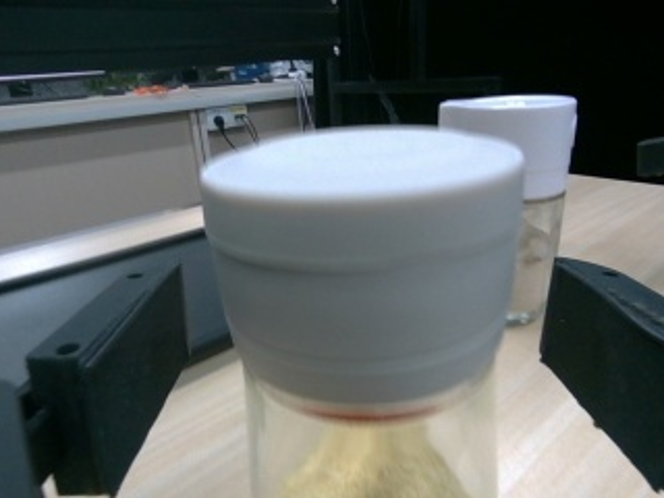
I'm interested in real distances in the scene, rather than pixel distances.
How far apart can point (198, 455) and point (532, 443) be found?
0.462 ft

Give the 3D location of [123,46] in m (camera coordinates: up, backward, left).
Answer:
(0.139, -0.307, 0.143)

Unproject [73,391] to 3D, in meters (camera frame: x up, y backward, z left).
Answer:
(-0.020, -0.064, 0.037)

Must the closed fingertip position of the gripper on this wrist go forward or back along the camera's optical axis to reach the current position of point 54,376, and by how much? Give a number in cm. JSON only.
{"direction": "back", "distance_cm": 5.0}

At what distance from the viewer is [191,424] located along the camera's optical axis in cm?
20.8

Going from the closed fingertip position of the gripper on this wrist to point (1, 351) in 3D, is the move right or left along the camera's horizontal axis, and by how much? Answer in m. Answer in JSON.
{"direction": "left", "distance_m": 0.194}

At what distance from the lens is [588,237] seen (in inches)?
15.69

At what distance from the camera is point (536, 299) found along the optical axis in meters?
0.268

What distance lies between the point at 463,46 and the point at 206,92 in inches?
34.61

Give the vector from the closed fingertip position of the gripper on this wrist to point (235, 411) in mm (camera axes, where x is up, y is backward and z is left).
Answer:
(-70, -101, 55)

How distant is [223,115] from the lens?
5.107 feet

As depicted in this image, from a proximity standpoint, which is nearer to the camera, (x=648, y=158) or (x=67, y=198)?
(x=648, y=158)

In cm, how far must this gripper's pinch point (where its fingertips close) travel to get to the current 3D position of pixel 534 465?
12.3

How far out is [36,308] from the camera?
291 mm

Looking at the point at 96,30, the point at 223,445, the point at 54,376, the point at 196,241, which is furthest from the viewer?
the point at 196,241

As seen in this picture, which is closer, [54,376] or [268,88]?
[54,376]

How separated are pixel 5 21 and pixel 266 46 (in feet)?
0.600

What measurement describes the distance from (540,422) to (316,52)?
0.347m

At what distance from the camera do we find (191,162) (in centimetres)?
153.1

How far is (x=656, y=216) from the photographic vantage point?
1.444ft

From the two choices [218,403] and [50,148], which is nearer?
[218,403]

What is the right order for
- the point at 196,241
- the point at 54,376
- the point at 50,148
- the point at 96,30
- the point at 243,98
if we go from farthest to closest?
the point at 243,98
the point at 50,148
the point at 196,241
the point at 96,30
the point at 54,376

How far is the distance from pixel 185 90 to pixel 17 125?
0.548 m

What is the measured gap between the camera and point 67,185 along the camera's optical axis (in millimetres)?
1321

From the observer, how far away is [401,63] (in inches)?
54.23

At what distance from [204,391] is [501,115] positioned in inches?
7.94

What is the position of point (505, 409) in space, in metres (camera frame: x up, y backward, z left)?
(-0.074, -0.207, -0.080)
